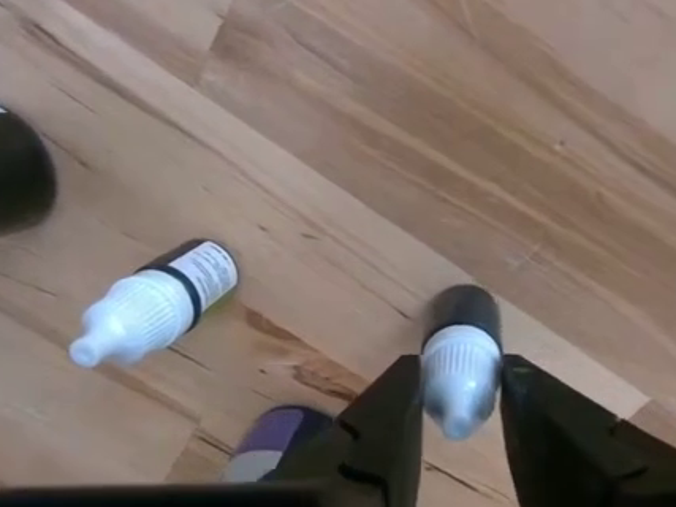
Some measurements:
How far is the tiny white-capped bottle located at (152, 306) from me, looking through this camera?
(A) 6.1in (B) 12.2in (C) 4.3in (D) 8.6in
(C) 4.3in
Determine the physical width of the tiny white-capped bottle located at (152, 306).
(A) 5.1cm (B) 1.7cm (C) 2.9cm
(B) 1.7cm
